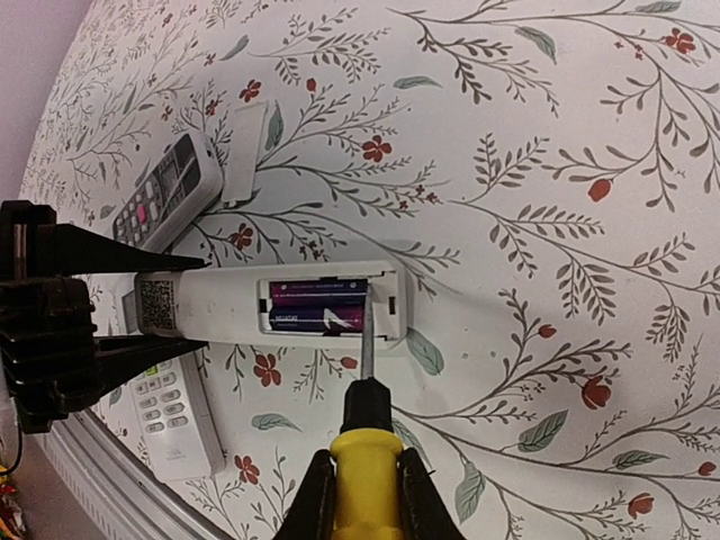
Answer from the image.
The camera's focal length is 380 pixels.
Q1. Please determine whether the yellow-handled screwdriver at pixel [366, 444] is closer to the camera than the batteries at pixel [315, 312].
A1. yep

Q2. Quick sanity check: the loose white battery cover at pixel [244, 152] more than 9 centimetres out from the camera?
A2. yep

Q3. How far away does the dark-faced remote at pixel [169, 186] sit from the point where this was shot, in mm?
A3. about 217 millimetres

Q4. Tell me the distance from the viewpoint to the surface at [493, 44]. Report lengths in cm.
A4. about 15.5 centimetres

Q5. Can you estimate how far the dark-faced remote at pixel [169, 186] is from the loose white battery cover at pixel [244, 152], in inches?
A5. about 2.1 inches

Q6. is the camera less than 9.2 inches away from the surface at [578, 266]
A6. yep

